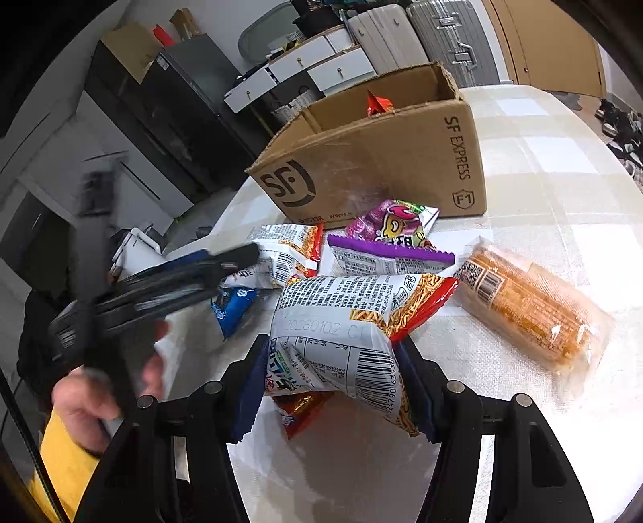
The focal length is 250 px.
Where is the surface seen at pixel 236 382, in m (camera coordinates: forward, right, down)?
(0.075, -0.033, 0.035)

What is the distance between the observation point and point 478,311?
0.149m

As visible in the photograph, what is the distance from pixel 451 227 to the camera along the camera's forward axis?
20.5 centimetres

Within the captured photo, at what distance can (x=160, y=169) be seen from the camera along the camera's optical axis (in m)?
2.262

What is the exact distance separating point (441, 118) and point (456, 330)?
5.87 inches

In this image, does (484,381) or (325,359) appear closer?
(325,359)

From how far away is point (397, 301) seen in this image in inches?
4.23

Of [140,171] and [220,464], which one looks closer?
[220,464]

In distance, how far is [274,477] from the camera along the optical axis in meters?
0.152

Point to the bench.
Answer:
[543,181]

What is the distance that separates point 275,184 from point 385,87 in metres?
0.199

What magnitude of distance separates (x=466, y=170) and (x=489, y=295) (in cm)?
10.1

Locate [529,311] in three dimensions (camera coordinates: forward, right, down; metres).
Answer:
(0.109, 0.114, 0.019)

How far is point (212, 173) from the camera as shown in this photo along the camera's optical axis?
221.5 cm

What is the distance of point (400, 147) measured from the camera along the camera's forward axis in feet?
0.538

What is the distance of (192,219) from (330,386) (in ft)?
10.298

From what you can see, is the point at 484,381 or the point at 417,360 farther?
the point at 484,381

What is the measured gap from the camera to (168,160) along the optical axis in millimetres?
2110

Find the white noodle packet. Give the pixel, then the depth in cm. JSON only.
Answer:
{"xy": [346, 322], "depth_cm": 10.0}
